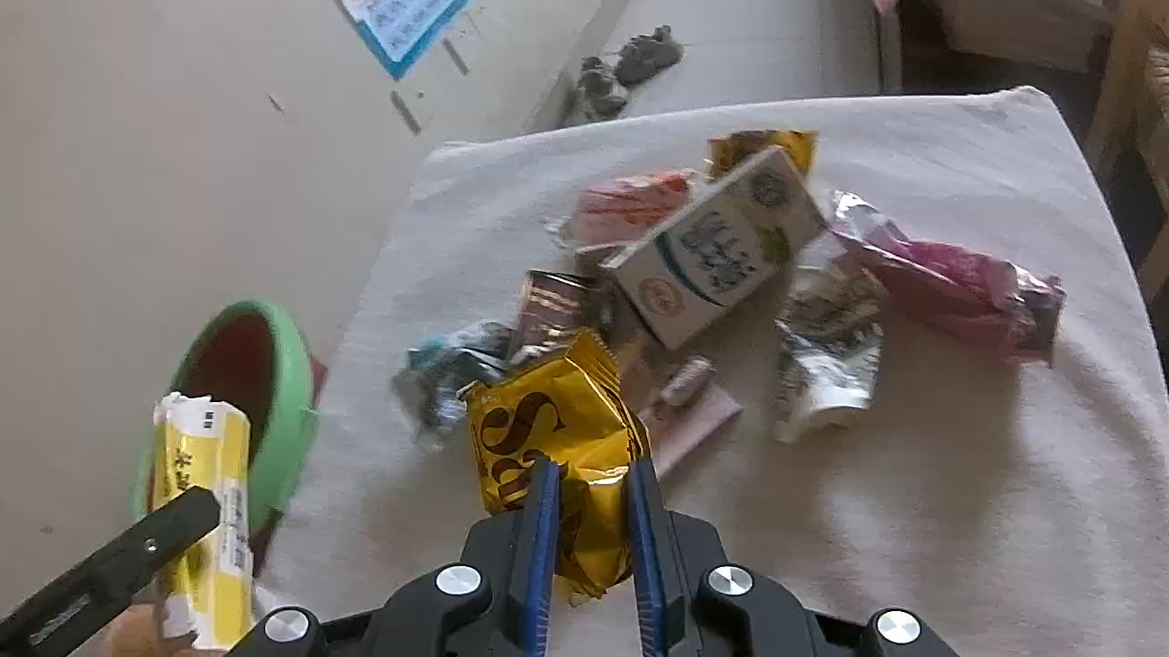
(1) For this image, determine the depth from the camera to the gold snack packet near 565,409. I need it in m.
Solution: Depth: 0.130 metres.
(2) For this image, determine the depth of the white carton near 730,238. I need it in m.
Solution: Depth: 0.259 metres.
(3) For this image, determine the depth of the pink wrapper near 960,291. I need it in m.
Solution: Depth: 0.215 metres.
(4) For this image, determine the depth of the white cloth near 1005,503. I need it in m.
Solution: Depth: 0.186 metres.
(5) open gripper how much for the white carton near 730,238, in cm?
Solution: Around 5.3 centimetres across.
